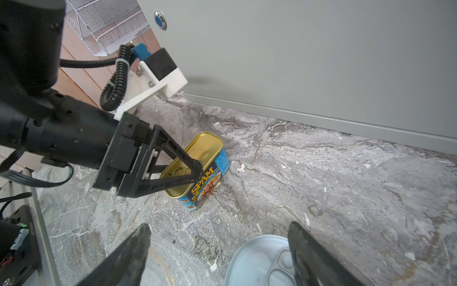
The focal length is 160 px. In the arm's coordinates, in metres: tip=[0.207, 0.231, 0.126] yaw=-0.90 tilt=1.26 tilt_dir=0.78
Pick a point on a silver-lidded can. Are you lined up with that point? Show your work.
Silver-lidded can: pixel (257, 259)
Where the gripper would land if it went straight down: (238, 252)
Offset right in the picture ≈ 0.015 m
Offset up in the picture ≈ -0.005 m
Picture right, in the arm's axes = (cos(yaw), sin(yaw)) = (cos(-0.90), sin(-0.90)) = (0.622, -0.783)
Picture up, in the arm's axes = (-sin(yaw), cos(yaw)) = (0.783, 0.622)
Move = offset right × picture right + offset up × picture up = 0.015 × (0.622, -0.783) + (-0.005) × (0.783, 0.622) = (0.005, -0.015) m
Goal = tip + move = (0.207, 0.231) + (0.005, -0.015) = (0.212, 0.216) m
Distance to move = √(0.005² + (-0.015)²) = 0.016 m
Lined up (within 0.02 m)? 0.016 < 0.02, so yes
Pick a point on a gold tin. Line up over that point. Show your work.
Gold tin: pixel (205, 150)
Where the gripper would land if it went straight down: (238, 252)
Offset right in the picture ≈ -0.035 m
Offset up in the picture ≈ 0.115 m
Picture right, in the arm's axes = (cos(yaw), sin(yaw)) = (cos(-0.90), sin(-0.90)) = (0.622, -0.783)
Picture up, in the arm's axes = (-sin(yaw), cos(yaw)) = (0.783, 0.622)
Move = offset right × picture right + offset up × picture up = -0.035 × (0.622, -0.783) + 0.115 × (0.783, 0.622) = (0.068, 0.099) m
Goal = tip + move = (0.207, 0.231) + (0.068, 0.099) = (0.275, 0.330) m
Distance to move = √(0.068² + 0.099²) = 0.120 m
Lined up before moving (within 0.02 m)? 0.120 ≥ 0.02, so no
